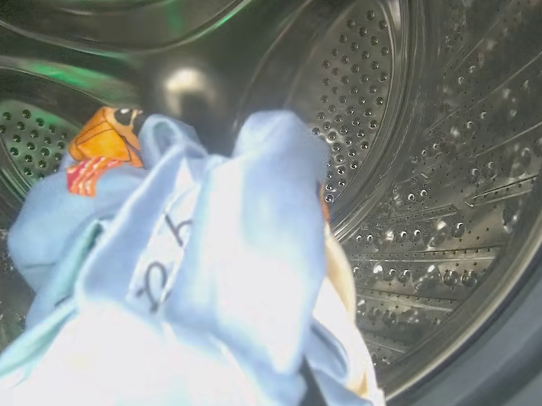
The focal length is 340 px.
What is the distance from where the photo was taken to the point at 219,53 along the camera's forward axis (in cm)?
34.0

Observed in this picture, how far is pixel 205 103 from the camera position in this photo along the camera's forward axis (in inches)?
13.93

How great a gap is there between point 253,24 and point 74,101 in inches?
7.96

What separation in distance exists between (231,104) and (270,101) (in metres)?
0.043

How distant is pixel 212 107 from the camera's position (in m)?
0.357

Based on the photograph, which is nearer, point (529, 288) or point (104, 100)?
point (529, 288)

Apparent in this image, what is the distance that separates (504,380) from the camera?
0.129 m

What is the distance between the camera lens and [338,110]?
38.8 centimetres

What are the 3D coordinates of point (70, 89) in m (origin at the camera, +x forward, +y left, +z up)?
(0.330, 0.208, 0.119)

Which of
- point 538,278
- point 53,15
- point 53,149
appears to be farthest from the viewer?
point 53,149

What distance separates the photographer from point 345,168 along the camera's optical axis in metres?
0.416

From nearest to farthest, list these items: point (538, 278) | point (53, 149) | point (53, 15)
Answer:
point (538, 278)
point (53, 15)
point (53, 149)

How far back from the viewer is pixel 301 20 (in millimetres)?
341

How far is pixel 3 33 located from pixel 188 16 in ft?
0.593

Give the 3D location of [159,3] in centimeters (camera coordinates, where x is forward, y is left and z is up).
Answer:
(30.6, 10.3, 18.8)

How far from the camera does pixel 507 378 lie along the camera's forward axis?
0.423 ft

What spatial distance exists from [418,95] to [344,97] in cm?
7.3

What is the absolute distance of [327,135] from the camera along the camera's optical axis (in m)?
0.398

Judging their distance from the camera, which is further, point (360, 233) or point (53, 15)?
point (360, 233)

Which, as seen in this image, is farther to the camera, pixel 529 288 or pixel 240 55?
pixel 240 55

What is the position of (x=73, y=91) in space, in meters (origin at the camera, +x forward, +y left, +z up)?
(0.331, 0.205, 0.118)

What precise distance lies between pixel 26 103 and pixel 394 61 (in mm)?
393

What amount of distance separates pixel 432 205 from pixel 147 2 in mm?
320
